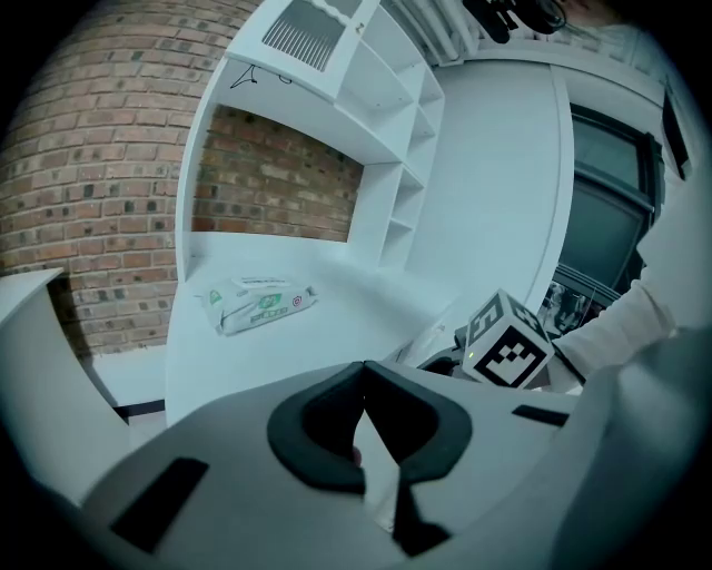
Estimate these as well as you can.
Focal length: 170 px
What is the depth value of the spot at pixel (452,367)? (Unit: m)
0.203 metres
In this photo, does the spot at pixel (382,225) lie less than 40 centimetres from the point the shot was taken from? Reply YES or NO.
NO
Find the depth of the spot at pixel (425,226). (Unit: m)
1.070 metres
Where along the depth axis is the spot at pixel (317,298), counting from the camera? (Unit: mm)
365 millimetres
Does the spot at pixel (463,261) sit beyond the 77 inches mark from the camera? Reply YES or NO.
NO
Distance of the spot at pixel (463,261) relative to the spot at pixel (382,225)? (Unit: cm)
62.0 centimetres
